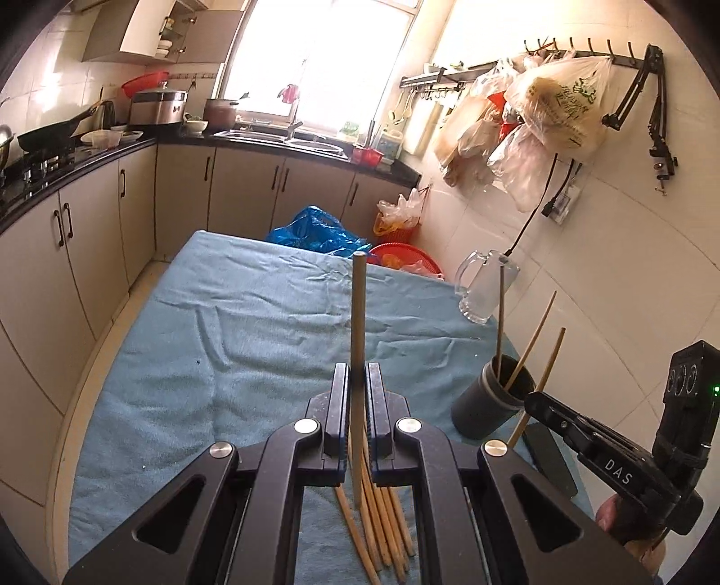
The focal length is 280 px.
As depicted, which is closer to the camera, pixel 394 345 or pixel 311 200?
pixel 394 345

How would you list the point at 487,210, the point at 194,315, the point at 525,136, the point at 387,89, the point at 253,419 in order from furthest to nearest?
the point at 387,89
the point at 487,210
the point at 525,136
the point at 194,315
the point at 253,419

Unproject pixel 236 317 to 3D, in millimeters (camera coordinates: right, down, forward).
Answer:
(-170, 24, 363)

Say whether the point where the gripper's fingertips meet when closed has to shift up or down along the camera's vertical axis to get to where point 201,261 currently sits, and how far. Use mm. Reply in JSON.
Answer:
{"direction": "up", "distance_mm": 102}

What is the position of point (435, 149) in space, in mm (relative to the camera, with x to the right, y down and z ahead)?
(341, -659, 1050)

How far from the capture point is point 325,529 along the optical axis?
0.619 feet

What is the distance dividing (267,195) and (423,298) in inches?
42.33

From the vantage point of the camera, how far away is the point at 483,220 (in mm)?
875

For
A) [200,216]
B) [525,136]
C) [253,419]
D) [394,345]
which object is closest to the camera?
[253,419]

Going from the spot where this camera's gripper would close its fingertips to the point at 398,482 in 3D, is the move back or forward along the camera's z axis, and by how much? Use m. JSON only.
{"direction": "back", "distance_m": 0.067}

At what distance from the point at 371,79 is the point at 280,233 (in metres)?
1.489

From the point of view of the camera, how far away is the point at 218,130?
1.253 metres

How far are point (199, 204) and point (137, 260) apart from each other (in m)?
0.465

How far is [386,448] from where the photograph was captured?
68 millimetres

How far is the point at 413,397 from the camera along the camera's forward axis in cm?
35.7

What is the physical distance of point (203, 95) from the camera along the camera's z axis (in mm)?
1225

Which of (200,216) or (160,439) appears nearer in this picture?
(160,439)

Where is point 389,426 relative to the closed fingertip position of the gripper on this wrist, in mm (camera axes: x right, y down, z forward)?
(10, 2, -55)

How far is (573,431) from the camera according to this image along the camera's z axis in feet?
0.381

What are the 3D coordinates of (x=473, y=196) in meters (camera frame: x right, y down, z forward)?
(0.439, -0.393, 0.933)

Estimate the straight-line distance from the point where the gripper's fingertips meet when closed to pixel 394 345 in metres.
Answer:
0.305

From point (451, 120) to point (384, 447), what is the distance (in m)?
1.308

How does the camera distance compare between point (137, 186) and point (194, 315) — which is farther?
point (137, 186)

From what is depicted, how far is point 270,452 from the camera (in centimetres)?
6.1

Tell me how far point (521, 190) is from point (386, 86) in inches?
56.12

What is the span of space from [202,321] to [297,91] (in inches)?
60.46

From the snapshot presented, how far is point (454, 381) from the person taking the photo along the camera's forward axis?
1.331 ft
